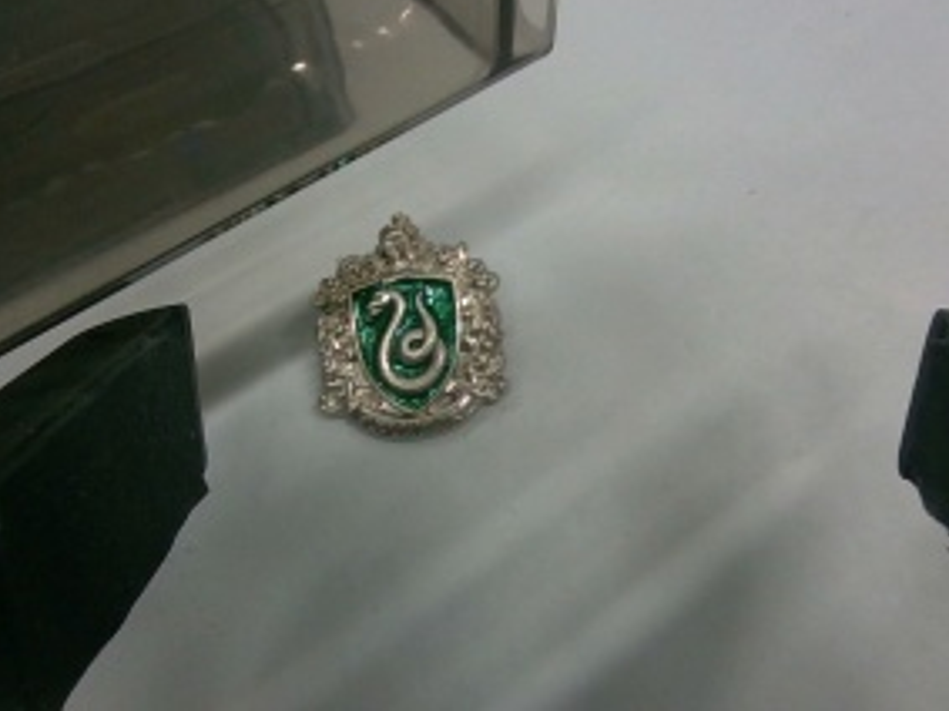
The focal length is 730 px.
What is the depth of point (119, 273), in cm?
14.9
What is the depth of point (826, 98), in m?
0.169
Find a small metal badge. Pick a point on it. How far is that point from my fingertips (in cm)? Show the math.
Where the fingertips would meet: at (544, 357), depth ≈ 11.4 cm
Small metal badge: at (410, 326), depth ≈ 13.0 cm
Forward = object depth − fingertip depth = 13.0 − 11.4 = 1.6 cm
Right of the fingertips ≈ -2.2 cm
Down from the fingertips ≈ -0.4 cm
Distance = √(forward² + right² + down²) = √(1.6² + (-2.2)² + (-0.4)²) = 2.7 cm
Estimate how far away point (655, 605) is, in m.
0.113
